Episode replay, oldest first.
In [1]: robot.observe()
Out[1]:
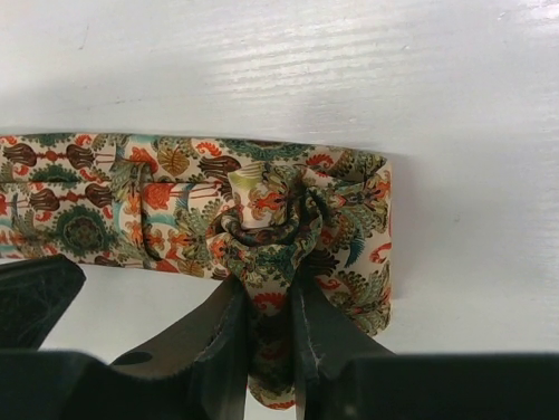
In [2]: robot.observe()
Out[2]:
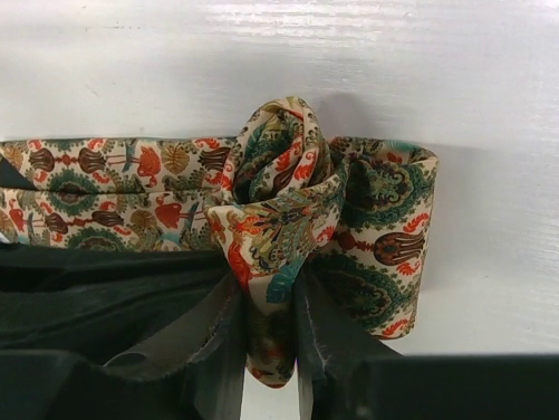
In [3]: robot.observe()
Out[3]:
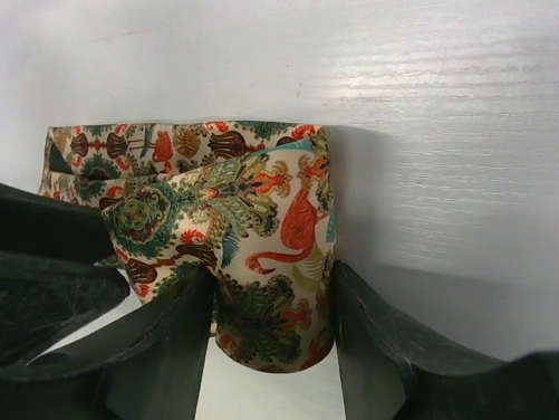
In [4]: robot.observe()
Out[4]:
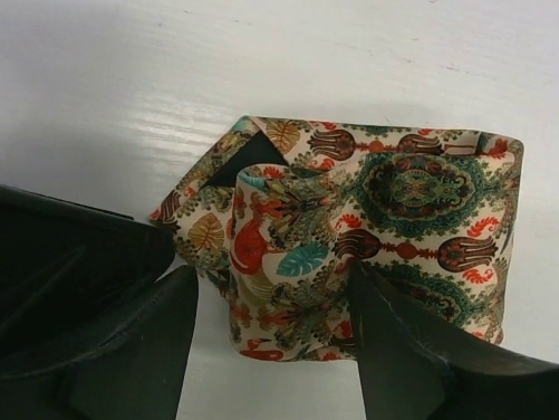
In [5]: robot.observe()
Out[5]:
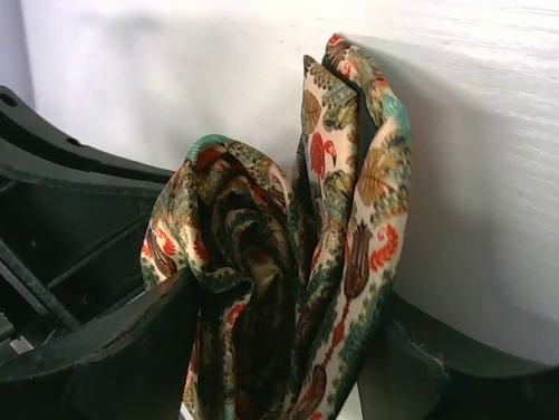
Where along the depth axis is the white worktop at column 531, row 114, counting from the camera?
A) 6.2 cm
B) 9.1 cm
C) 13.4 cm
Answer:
B)
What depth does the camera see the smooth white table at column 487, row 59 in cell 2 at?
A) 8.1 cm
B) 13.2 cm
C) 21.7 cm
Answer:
B)
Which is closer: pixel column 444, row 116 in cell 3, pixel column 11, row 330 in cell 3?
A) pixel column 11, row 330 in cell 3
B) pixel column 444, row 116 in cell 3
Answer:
B)
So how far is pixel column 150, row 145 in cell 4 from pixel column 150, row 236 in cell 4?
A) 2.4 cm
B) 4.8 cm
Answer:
B)
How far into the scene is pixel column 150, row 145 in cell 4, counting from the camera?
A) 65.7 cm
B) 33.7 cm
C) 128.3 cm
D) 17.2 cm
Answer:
D)
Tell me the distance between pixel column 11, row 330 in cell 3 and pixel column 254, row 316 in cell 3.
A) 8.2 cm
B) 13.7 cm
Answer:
A)
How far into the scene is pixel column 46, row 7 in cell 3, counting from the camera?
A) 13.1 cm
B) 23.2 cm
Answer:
B)
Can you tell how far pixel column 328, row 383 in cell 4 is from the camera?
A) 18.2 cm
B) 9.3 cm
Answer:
A)
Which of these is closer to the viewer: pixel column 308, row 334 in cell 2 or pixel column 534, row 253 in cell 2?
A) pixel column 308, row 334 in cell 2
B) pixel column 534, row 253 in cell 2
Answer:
A)
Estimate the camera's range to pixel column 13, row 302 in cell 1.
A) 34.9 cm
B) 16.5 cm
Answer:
B)
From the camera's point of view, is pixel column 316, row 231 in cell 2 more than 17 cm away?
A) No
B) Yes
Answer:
A)
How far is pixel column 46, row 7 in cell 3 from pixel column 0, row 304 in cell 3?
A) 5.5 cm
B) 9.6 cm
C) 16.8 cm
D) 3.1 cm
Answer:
C)
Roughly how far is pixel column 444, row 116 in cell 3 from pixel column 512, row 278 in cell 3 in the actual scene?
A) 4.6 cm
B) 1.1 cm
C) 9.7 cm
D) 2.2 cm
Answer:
A)
